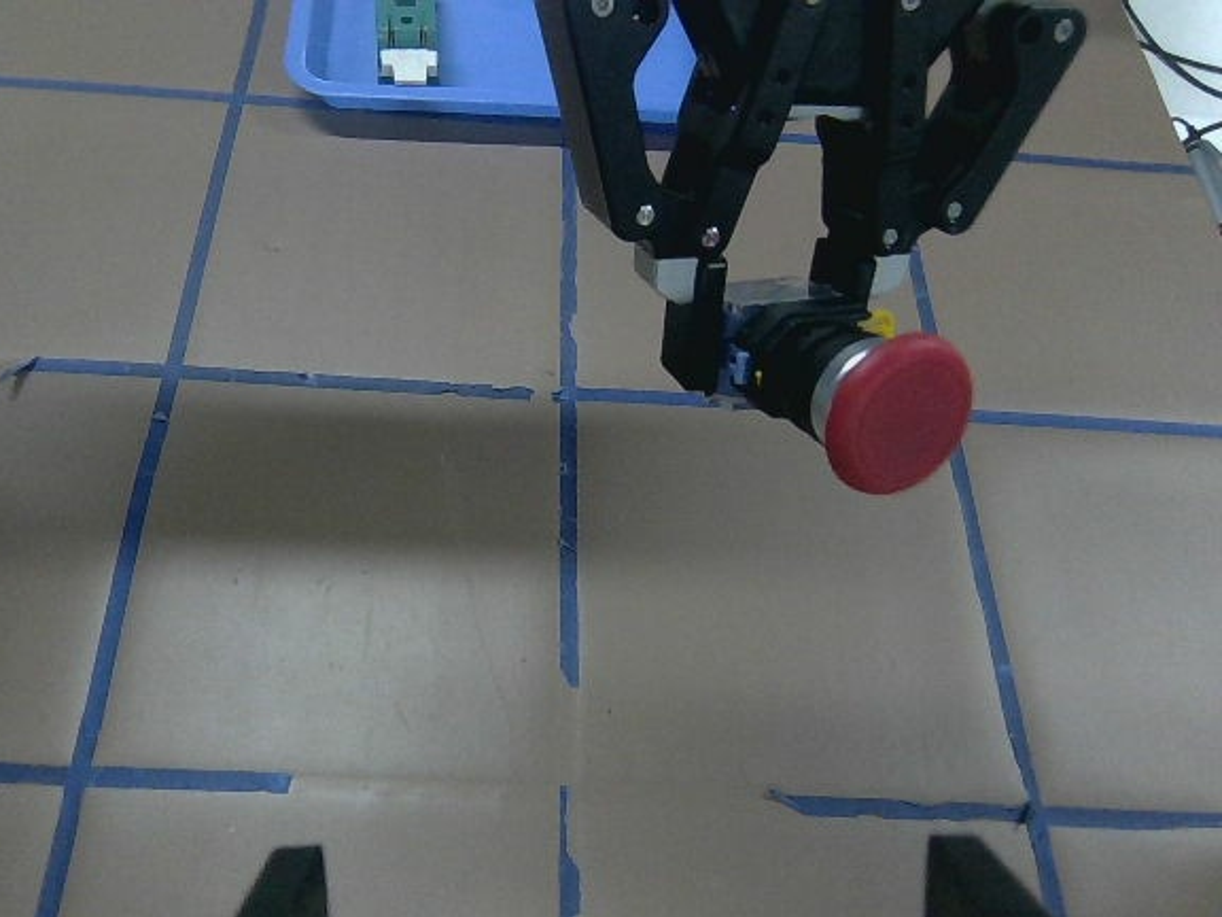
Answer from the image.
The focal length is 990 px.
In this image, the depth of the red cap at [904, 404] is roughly 27.6cm.
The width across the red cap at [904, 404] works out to 4.6cm.
